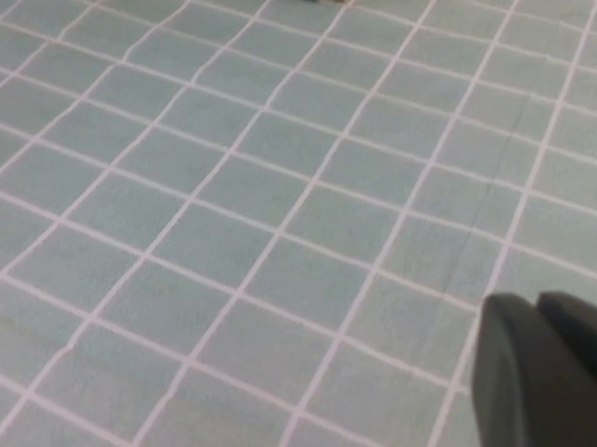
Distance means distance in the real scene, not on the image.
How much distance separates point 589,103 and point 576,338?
1.137 feet

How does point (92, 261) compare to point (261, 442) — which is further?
point (92, 261)

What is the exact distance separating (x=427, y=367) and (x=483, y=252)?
7.0 cm

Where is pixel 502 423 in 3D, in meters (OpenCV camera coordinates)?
(0.029, 0.029, 0.105)

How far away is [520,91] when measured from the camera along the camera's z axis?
0.417 metres

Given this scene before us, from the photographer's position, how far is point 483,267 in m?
0.326

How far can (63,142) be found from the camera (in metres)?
0.371

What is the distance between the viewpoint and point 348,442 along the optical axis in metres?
0.266

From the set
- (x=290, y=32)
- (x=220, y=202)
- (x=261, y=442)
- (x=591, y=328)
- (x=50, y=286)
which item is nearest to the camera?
(x=591, y=328)

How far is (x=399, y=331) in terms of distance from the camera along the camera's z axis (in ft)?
0.986

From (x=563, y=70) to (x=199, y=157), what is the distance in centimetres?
22.3

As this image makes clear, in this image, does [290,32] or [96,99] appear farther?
[290,32]

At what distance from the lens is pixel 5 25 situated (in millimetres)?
444

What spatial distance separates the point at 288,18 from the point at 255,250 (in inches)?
7.78

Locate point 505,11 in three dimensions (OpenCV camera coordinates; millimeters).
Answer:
(133, -138, 474)

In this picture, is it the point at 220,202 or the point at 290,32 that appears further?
the point at 290,32

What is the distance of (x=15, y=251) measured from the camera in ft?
1.048

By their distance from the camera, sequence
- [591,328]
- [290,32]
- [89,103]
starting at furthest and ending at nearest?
[290,32], [89,103], [591,328]

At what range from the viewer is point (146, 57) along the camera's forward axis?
0.425 meters

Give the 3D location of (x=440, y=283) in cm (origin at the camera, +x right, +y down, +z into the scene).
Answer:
(6.2, 2.6, 31.9)

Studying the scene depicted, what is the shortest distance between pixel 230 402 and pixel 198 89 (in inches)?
7.85

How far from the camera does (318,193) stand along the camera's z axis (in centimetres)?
35.4

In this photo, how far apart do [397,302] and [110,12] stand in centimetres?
27.9
